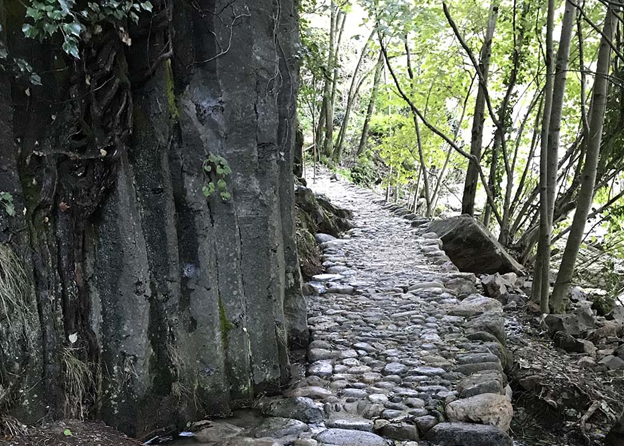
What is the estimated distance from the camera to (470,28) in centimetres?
1014

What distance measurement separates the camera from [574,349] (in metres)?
6.06

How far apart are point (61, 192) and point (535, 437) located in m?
4.10

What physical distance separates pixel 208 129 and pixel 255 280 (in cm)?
117

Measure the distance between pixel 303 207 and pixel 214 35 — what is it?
16.6 feet

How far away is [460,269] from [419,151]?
4.41m

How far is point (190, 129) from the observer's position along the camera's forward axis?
3804 mm

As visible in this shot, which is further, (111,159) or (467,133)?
(467,133)

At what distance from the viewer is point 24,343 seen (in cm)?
312

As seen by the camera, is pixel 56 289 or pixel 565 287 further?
pixel 565 287

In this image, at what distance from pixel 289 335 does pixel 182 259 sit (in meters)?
1.65

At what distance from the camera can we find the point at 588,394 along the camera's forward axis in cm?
491

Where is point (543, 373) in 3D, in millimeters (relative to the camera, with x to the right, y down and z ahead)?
(2165, 1408, 5158)

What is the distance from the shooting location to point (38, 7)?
2.68 m

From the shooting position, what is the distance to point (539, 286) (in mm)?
7169

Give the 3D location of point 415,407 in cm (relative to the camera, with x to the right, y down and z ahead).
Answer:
(75, 134, 402)

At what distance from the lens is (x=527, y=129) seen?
1173cm

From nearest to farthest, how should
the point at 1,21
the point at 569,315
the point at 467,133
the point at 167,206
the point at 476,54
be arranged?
the point at 1,21 → the point at 167,206 → the point at 569,315 → the point at 476,54 → the point at 467,133

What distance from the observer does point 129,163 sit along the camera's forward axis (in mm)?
3496

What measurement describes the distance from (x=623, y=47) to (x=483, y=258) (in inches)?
135

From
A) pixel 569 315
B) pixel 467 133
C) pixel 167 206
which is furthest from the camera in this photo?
pixel 467 133

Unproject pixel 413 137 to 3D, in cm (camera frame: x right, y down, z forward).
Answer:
(257, -217, 1411)

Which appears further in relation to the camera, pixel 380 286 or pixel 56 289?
pixel 380 286
